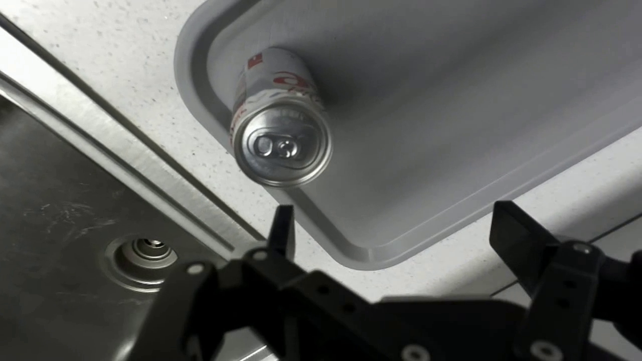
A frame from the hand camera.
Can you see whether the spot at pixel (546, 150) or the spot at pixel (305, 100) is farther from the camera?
The spot at pixel (546, 150) is the farther one.
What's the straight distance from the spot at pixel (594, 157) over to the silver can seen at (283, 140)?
Close to 0.36 m.
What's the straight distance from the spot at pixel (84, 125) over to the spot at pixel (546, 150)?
~0.41 m
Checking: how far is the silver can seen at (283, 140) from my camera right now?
It's roughly 0.19 m from the lens.
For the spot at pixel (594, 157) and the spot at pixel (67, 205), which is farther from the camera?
I'd go with the spot at pixel (67, 205).
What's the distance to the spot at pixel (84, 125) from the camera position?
It's 0.28 m away.
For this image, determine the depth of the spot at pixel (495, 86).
0.31 m, roughly.
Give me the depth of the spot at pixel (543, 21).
Somewhere near 0.29 m.
